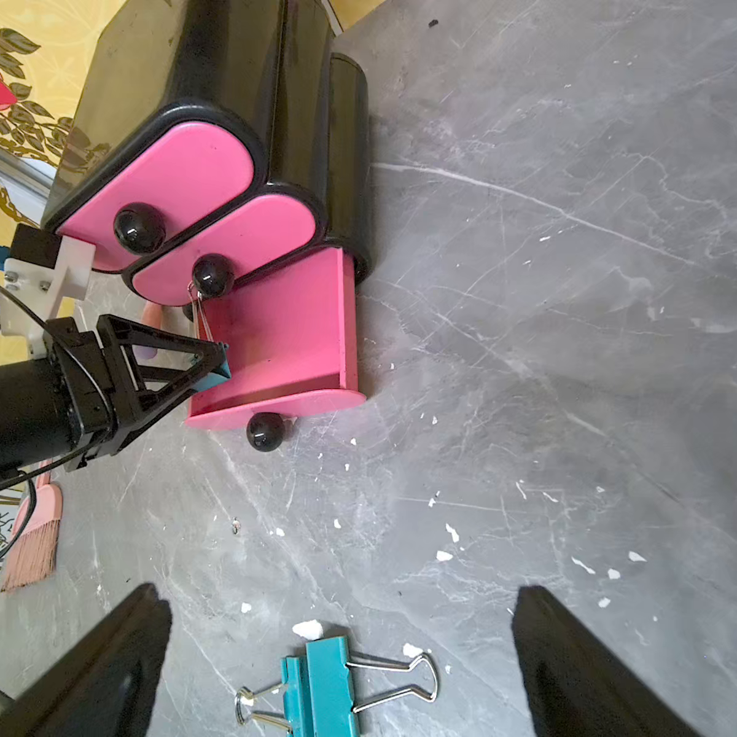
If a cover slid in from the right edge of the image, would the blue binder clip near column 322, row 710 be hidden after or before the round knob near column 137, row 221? Before
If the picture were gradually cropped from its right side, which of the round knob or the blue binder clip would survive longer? The round knob
